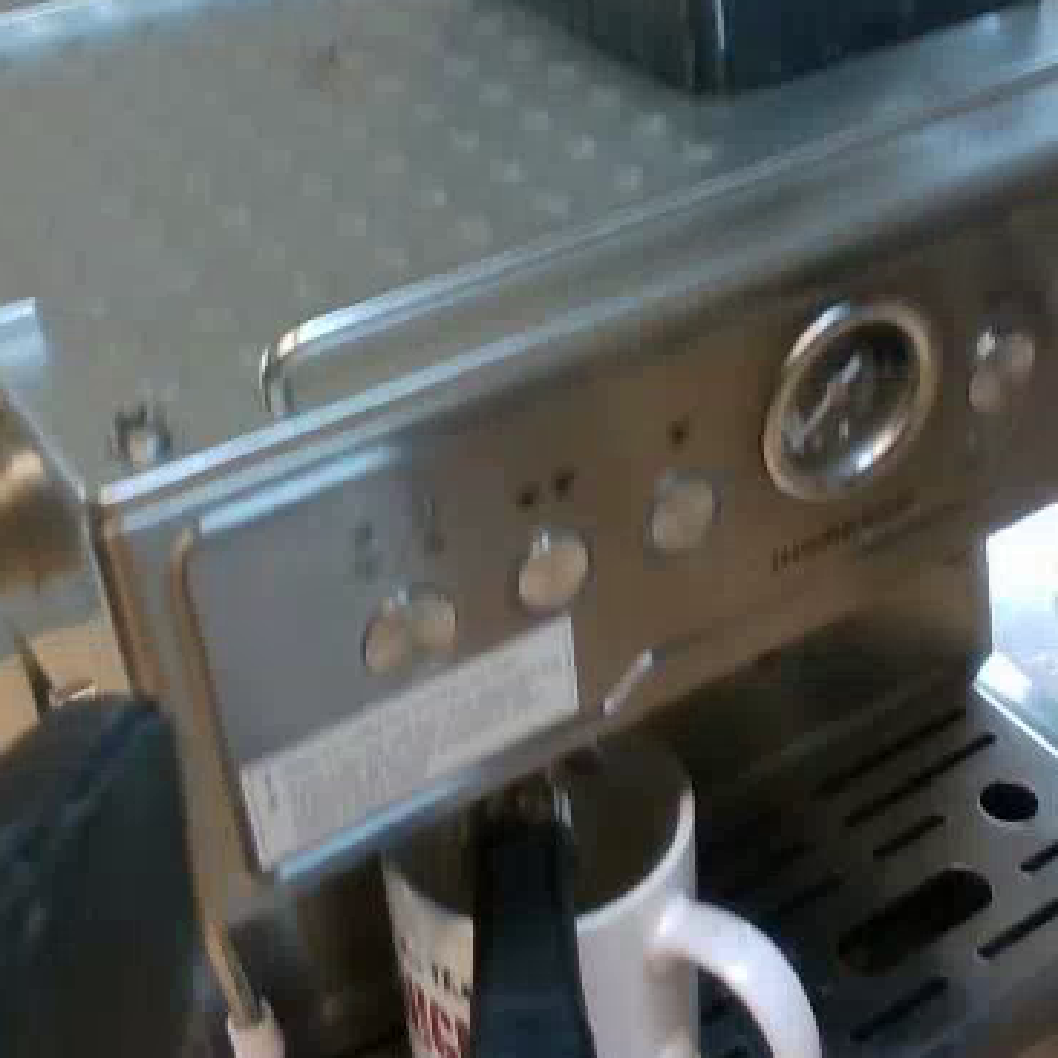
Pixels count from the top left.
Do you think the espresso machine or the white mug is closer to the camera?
espresso machine
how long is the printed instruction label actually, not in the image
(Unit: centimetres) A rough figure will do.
7
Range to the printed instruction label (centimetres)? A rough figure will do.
33
